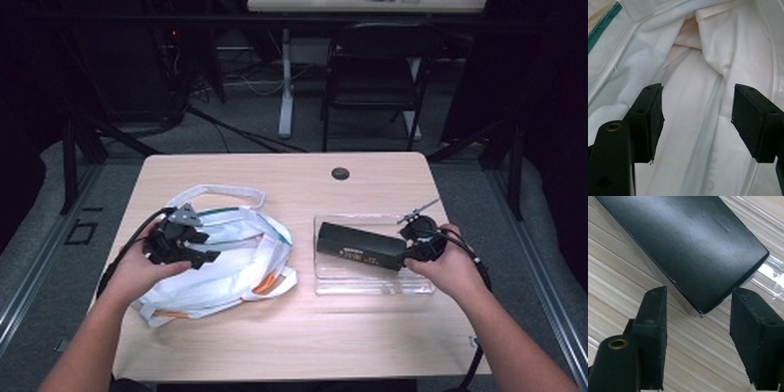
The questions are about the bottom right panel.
- How much farther from the camera is the point at <772, 298> than the point at <626, 216>?
A. 0.05 m
B. 0.10 m
- A
- What is the Euclidean distance between the point at <683, 262> and the point at <677, 335>?
A. 0.16 m
B. 0.06 m
C. 0.10 m
D. 0.26 m
- B
- The point at <604, 250> vs the point at <683, 262>: is the first one farther from the camera?
A. No
B. Yes
- B
- What is the true 3D distance from the point at <604, 250> to the point at <626, 216>?
A. 0.04 m
B. 0.03 m
C. 0.08 m
D. 0.05 m
- D
- Would you say the point at <770, 283> lies more than 0.1 m from where the camera is?
A. Yes
B. No
- A
- How far is the point at <677, 335> from me, looking through this camera?
A. 0.17 m
B. 0.30 m
- A
- dist the point at <770, 283> to the point at <588, 268>?
A. 0.21 m
B. 0.14 m
- B
